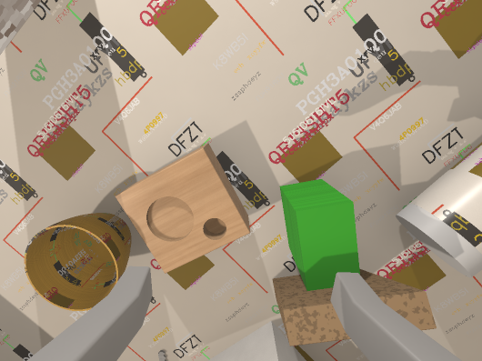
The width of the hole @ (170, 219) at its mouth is 4 cm.
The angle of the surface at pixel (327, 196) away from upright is 0°.
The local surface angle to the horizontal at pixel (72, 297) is 85°.
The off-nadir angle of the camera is 13°.
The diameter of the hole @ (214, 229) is 2 cm.
